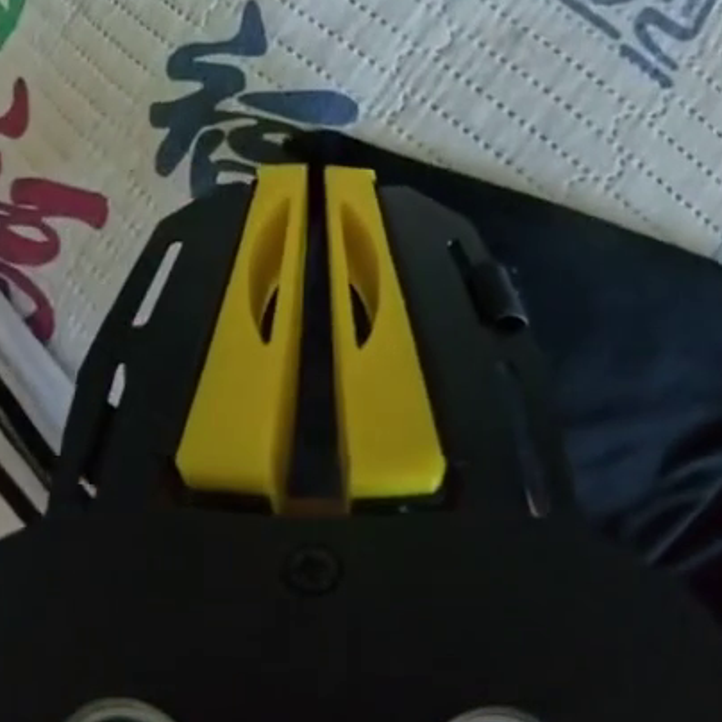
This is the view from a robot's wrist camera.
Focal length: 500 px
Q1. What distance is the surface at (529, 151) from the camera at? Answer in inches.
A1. The depth is 6.5 inches.

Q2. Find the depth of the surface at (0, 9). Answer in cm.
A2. Approximately 17.2 centimetres.

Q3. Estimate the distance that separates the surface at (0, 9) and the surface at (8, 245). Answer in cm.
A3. Somewhere around 12.8 centimetres.

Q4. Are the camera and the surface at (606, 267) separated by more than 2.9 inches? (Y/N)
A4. Y

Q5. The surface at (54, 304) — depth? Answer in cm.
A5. The surface at (54, 304) sits about 21.6 centimetres away.

